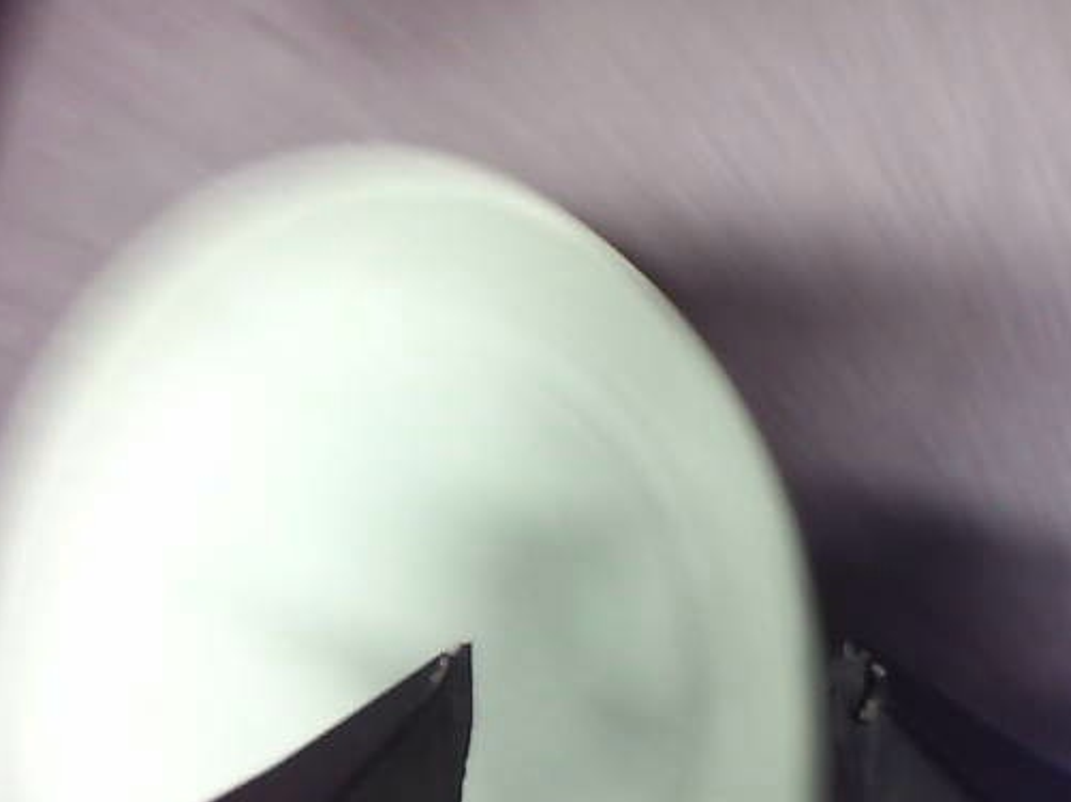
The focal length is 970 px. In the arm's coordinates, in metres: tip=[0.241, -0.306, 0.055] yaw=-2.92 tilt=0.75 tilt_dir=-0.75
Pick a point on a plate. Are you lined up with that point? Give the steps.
Plate: at (385, 499)
Spot straight below the gripper: (752, 681)
Offset right in the image ≈ -0.082 m
Offset up in the image ≈ 0.040 m
Image right, in the arm's axes = (cos(yaw), sin(yaw)) = (cos(-2.92), sin(-2.92)) = (-0.976, -0.220)
Image up, in the arm's axes = (-sin(yaw), cos(yaw)) = (0.220, -0.976)
Move = offset right · image right + offset up · image up = -0.082 · (-0.976, -0.220) + 0.040 · (0.220, -0.976) = (0.089, -0.021) m
Target = tip + move = (0.241, -0.306) + (0.089, -0.021) = (0.330, -0.327) m
Distance to move = √(0.089² + (-0.021)²) = 0.091 m
Lined up (within 0.02 m)? 0.091 ≥ 0.02, so no
